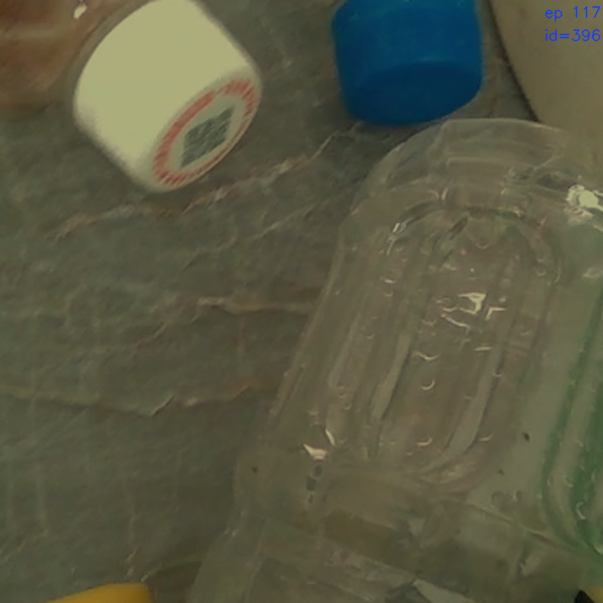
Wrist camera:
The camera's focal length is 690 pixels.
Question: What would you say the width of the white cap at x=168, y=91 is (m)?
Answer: Approximately 0.030 m.

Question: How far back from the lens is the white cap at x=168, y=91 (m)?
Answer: Its depth is about 0.112 m.

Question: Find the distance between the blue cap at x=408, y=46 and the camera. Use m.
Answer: I'd say 0.131 m.

